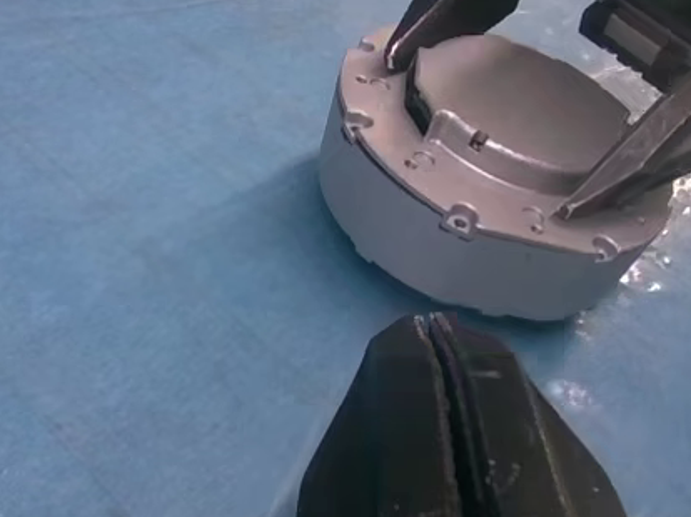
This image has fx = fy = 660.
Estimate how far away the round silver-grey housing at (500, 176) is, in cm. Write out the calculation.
Physical size ≈ 8.4 cm
Endpoints: (326, 133), (666, 218)
Apparent size = √((666 − 326)² + (218 − 133)²) = 350 px
Distance = focal length × physical size ÷ apparent size = 660 × 8.4 ÷ 350 = 15.8 cm
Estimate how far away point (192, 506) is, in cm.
11.7
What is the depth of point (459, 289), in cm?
15.1
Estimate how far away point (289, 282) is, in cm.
15.9
